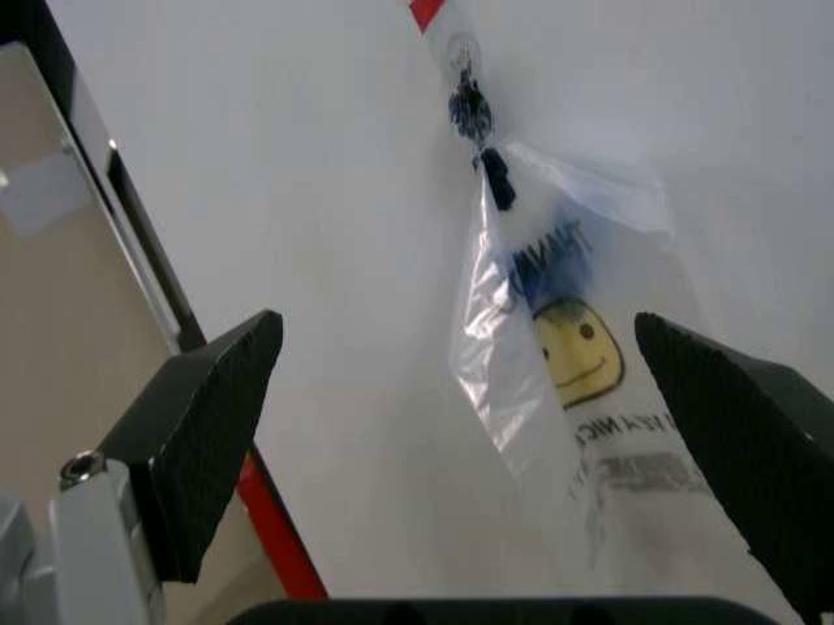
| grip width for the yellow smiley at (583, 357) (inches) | 2.7 |
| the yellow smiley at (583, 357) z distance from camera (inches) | 16.7 |
